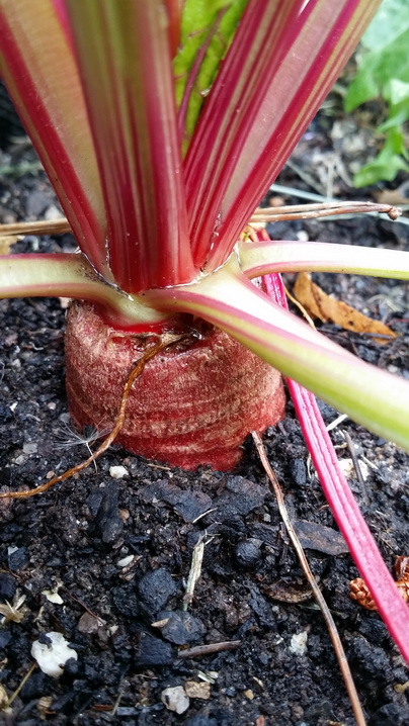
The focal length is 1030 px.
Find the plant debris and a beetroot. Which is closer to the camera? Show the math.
Plant debris: at (335, 309), depth ≈ 37.5 cm
Beetroot: at (171, 390), depth ≈ 28.2 cm
Compare the depths: 28.2 < 37.5
Closer to the camera: beetroot
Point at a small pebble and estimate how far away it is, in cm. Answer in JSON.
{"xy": [156, 588], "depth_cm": 27.3}
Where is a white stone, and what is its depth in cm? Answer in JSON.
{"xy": [53, 654], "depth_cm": 26.6}
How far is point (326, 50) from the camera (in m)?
0.261
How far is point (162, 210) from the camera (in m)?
0.253
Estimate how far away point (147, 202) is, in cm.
25.2
